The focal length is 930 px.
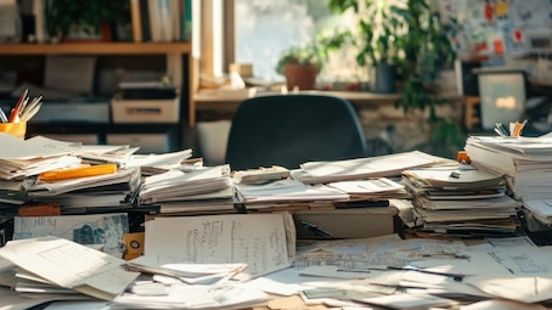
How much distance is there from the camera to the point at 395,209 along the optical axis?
2.11m

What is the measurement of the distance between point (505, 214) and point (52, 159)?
1047mm

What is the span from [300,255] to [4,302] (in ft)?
2.01

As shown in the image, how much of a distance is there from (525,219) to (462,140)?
2526mm

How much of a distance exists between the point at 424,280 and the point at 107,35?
3.15 m

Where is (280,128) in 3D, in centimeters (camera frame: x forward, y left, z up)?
(328, -2, 9)

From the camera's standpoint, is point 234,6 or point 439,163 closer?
point 439,163

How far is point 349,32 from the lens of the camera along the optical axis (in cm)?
481

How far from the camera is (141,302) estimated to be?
5.40ft

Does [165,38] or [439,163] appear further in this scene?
[165,38]

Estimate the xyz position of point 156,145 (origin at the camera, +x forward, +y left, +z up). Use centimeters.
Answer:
(435, 56, 5)

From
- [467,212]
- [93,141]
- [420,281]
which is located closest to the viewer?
[420,281]

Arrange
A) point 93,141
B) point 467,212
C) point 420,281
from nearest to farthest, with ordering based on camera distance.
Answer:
1. point 420,281
2. point 467,212
3. point 93,141

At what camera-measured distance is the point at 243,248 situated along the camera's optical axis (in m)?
1.95

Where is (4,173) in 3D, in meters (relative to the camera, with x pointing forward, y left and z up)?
(2.09, 0.61, -0.04)

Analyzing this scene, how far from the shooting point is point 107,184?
6.89 ft

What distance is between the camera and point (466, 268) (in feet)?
5.96

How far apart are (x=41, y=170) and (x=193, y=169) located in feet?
1.25

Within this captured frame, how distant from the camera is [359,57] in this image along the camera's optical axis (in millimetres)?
4725

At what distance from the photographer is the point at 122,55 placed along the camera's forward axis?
4825mm

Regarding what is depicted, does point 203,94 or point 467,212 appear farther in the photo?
point 203,94

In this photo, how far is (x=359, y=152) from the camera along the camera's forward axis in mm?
3236

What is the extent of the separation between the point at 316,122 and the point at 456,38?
1.79 metres
